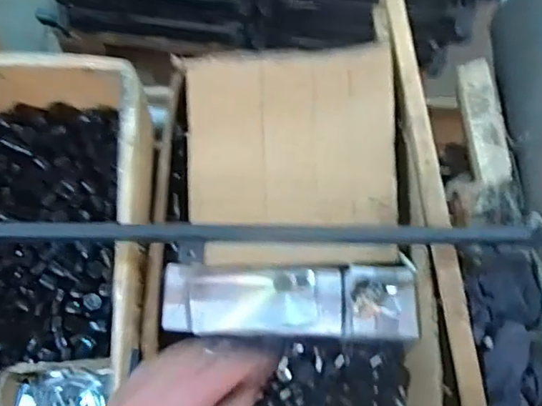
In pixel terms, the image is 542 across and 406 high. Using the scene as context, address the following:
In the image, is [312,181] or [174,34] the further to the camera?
[174,34]

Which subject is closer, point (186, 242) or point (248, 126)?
point (186, 242)

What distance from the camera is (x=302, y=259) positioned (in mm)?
706

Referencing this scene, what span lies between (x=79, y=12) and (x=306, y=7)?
23.12 inches

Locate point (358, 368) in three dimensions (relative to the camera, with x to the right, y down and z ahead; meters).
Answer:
(0.112, 0.214, 0.731)

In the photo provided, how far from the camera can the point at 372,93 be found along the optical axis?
2.369ft

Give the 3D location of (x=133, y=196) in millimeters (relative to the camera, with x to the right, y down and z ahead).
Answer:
(-161, -7, 656)

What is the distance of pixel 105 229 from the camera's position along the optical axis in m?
0.593

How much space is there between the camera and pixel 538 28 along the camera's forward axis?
2.363ft

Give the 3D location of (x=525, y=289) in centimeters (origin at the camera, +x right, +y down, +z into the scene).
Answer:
(27.7, 9.7, 64.8)

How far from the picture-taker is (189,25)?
1627mm

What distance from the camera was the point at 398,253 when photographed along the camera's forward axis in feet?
2.368

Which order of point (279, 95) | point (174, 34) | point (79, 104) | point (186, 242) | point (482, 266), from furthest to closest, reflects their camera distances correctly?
point (174, 34) → point (79, 104) → point (279, 95) → point (482, 266) → point (186, 242)

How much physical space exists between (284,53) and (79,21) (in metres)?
0.975

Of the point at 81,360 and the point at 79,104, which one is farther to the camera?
the point at 79,104

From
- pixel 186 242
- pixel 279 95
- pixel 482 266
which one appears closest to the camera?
pixel 186 242

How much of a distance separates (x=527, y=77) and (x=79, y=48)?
1.184 m

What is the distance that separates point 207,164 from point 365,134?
0.645 ft

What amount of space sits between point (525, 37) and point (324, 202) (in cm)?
30.7

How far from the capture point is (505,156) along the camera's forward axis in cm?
73.5

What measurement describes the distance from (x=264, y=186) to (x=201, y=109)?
0.415 ft

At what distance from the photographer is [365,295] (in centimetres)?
67.3

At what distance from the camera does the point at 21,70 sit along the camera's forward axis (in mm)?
739
